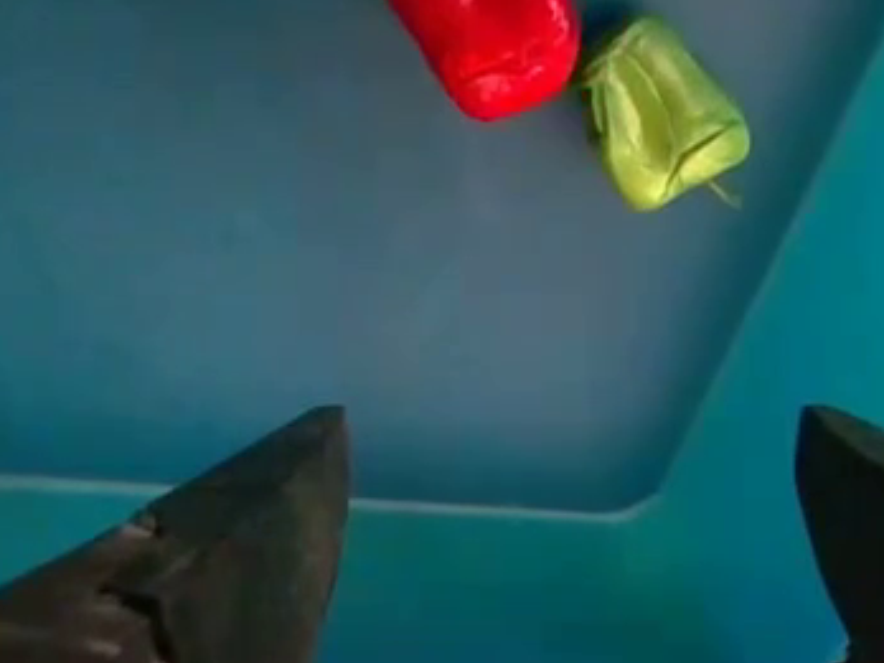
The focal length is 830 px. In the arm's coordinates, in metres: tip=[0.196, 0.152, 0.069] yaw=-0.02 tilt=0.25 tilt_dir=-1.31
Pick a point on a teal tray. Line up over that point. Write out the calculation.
Teal tray: pixel (69, 229)
Spot straight below the gripper: (521, 172)
Error right in the image ≈ -0.096 m
Error up in the image ≈ -0.009 m
Image right, in the arm's axes = (cos(yaw), sin(yaw)) = (cos(-0.02), sin(-0.02)) = (1.000, -0.020)
Image up, in the arm's axes = (-sin(yaw), cos(yaw)) = (0.020, 1.000)
Move = error right × image right + error up × image up = -0.096 × (1.000, -0.020) + (-0.009) × (0.020, 1.000) = (-0.096, -0.007) m
New position = tip + move = (0.196, 0.152) + (-0.096, -0.007) = (0.100, 0.145) m
Length of the move = √((-0.096)² + (-0.007)²) = 0.096 m
Already lined up (within 0.02 m)? 0.096 ≥ 0.02, so no
